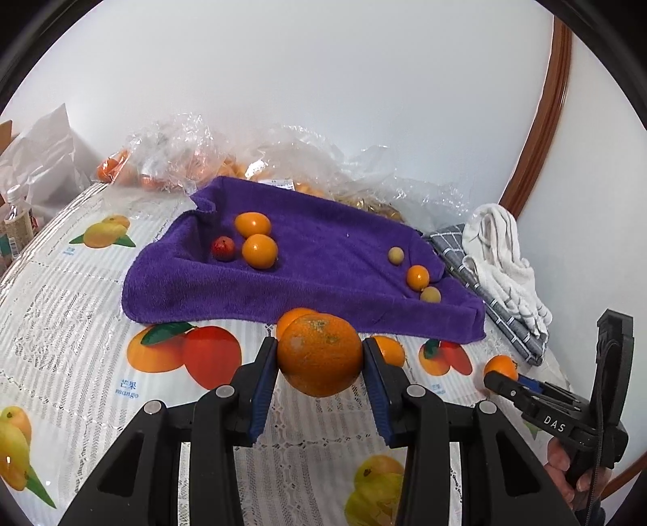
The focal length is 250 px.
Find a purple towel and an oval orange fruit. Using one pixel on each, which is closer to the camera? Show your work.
Purple towel: at (333, 267), depth ≈ 28.1 cm
Oval orange fruit: at (250, 223), depth ≈ 25.0 cm
Compare the depths: 25.0 < 28.1
Closer to the camera: oval orange fruit
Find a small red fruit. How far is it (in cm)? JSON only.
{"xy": [223, 249], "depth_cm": 21.5}
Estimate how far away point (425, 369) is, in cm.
21.1
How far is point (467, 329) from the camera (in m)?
0.255
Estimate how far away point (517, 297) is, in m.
0.321
